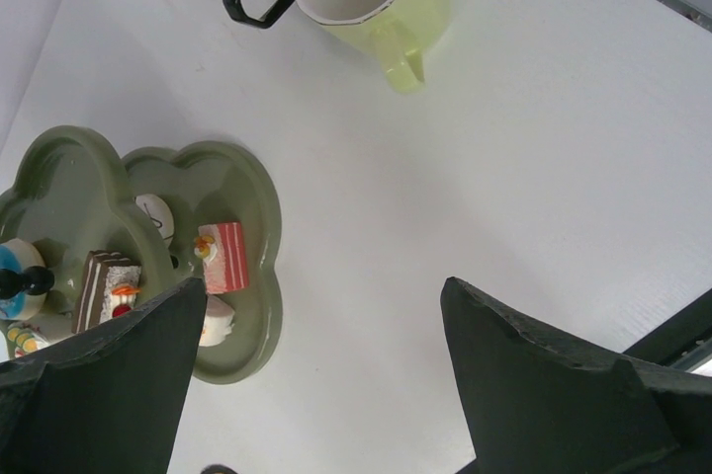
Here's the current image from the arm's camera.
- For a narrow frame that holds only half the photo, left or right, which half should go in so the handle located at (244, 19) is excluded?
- right
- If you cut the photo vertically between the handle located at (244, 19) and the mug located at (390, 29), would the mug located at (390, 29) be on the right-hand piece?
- yes
